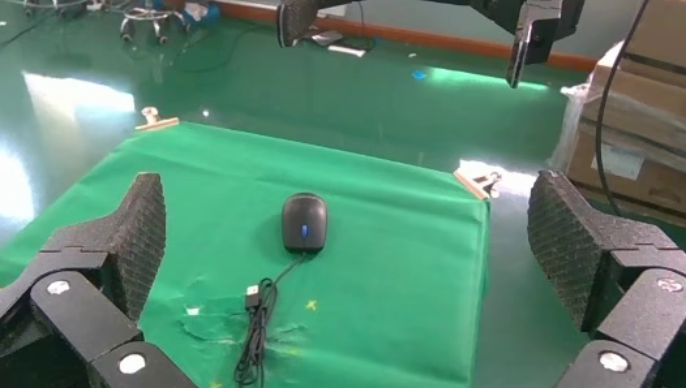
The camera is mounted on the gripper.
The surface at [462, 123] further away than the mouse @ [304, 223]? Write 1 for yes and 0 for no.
1
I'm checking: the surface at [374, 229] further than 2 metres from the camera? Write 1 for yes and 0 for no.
0
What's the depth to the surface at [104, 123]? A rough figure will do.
around 2.33 metres
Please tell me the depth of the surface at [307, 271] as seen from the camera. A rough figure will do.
around 0.71 metres
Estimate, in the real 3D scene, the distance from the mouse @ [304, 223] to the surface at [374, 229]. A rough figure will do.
around 0.11 metres
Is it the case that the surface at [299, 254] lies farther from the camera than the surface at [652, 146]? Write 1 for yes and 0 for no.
0
